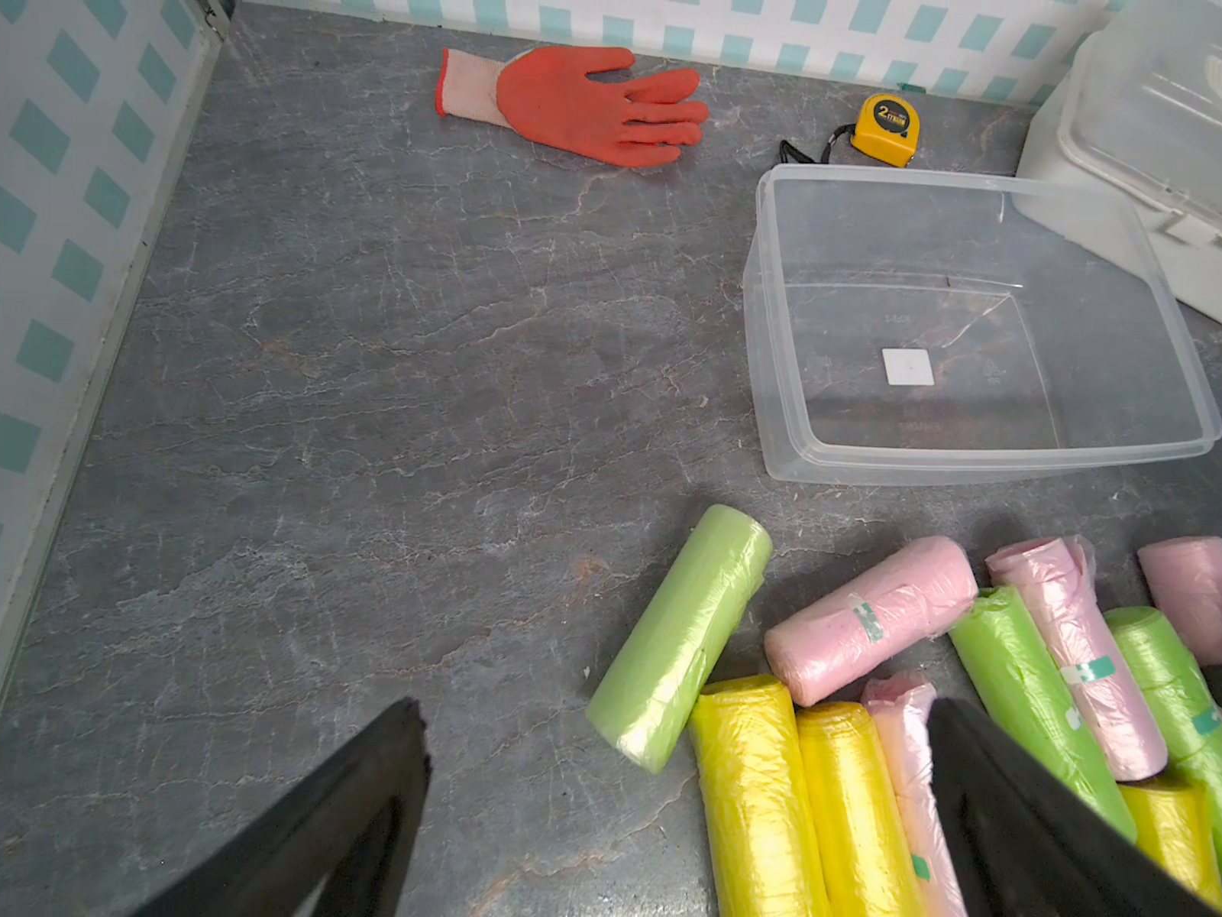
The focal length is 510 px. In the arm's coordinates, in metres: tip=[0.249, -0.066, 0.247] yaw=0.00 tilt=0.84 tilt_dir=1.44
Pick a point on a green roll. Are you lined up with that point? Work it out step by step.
Green roll: pixel (656, 676)
Where the gripper would land if lowered straight down: (617, 681)
Gap right in the image: about 0.021 m
Gap up in the image: about 0.003 m
Image right, in the arm's axes = (cos(yaw), sin(yaw)) = (cos(0.00), sin(0.00)) = (1.000, 0.000)
Image up, in the arm's axes = (-sin(yaw), cos(yaw)) = (0.000, 1.000)
Move = gap right * image right + gap up * image up = 0.021 * (1.000, 0.000) + 0.003 * (0.000, 1.000) = (0.021, 0.003) m
New position = tip + move = (0.249, -0.066) + (0.021, 0.003) = (0.270, -0.063) m
Distance to move = sqrt(0.021^2 + 0.003^2) = 0.021 m
Lined up (within 0.02 m)? 0.021 >= 0.02, so no
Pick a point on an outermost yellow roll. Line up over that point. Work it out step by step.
Outermost yellow roll: pixel (849, 785)
Where the gripper would land if lowered straight down: (617, 681)
Gap right in the image: about 0.128 m
Gap up in the image: about -0.050 m
Image right, in the arm's axes = (cos(yaw), sin(yaw)) = (cos(0.00), sin(0.00)) = (1.000, 0.000)
Image up, in the arm's axes = (-sin(yaw), cos(yaw)) = (0.000, 1.000)
Move = gap right * image right + gap up * image up = 0.128 * (1.000, 0.000) + (-0.050) * (0.000, 1.000) = (0.128, -0.050) m
New position = tip + move = (0.249, -0.066) + (0.128, -0.050) = (0.377, -0.116) m
Distance to move = sqrt(0.128^2 + (-0.050)^2) = 0.137 m
Already lined up (within 0.02 m)? 0.137 >= 0.02, so no
